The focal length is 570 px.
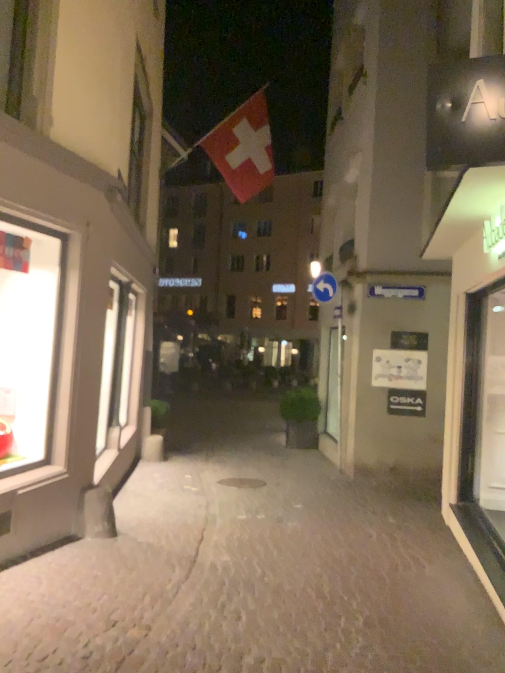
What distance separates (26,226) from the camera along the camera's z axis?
438 centimetres

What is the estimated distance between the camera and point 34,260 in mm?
4617

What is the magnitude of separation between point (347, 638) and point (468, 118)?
3.02 m

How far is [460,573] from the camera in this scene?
461 centimetres

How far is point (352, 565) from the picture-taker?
4730 mm

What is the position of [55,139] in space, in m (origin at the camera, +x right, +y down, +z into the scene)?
(-1.59, -1.53, 4.59)

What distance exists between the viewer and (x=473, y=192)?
3.78 meters

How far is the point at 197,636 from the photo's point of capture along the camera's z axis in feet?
11.3

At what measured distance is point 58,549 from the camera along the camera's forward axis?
15.4 feet

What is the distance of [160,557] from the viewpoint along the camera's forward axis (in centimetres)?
478

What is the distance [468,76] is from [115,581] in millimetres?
3952

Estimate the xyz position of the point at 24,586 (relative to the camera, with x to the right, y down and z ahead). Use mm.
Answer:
(-1572, 1775, 3920)

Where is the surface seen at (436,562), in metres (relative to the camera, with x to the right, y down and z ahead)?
(1.57, 1.98, 4.83)

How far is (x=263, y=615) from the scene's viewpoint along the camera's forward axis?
3.76m
